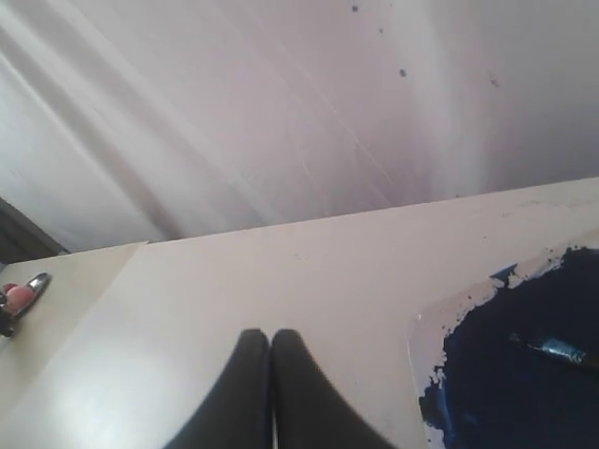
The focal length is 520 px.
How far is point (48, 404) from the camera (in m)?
1.07
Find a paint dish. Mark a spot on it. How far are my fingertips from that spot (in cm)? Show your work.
Where the fingertips would meet: at (266, 376), depth ≈ 12.0 cm
Paint dish: at (510, 414), depth ≈ 44.7 cm
Ahead = object depth - fingertip depth = 44.7 - 12.0 = 32.7 cm
Right of the fingertips ≈ 21.2 cm
Down from the fingertips ≈ 12.3 cm
Straight-line distance = √(ahead² + right² + down²) = √(32.7² + 21.2² + 12.3²) = 40.9 cm
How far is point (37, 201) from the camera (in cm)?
208.7
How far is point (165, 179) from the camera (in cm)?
131.9
